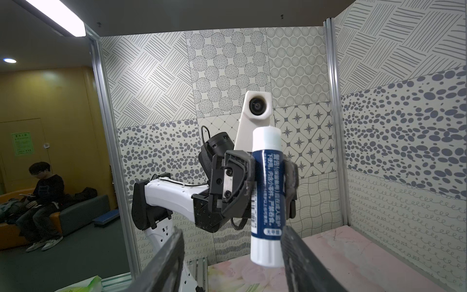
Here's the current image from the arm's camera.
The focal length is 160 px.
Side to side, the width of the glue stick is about 2.2 centimeters.
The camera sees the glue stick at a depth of 10.9 centimeters.
